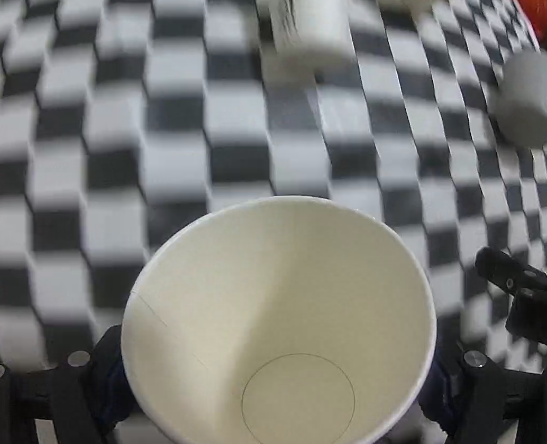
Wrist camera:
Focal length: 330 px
Input: The spot at pixel 421,198 vs the checkered table at 114,109, which is nearer the lens?
Output: The checkered table at 114,109.
Input: The spot at pixel 55,109 vs the spot at pixel 267,321, which is nearer the lens?
Output: The spot at pixel 267,321.
Input: The spot at pixel 78,247 vs the spot at pixel 219,98, which is nearer the lens?
Output: The spot at pixel 78,247.
Input: Tell me how far it is between the spot at pixel 380,98 and the checkered table at 114,109. Roughly is fine.
Output: Approximately 22 cm.
Input: Depth reading at the spot at pixel 236,27? Roughly is fine.
Output: Approximately 23 cm.
Input: Distance from the spot at pixel 236,27 to the spot at pixel 55,109? Roughly is fine.
Output: Approximately 16 cm.
Input: Estimate depth: the spot at pixel 380,98. Roughly is fine.
Output: Approximately 26 cm.
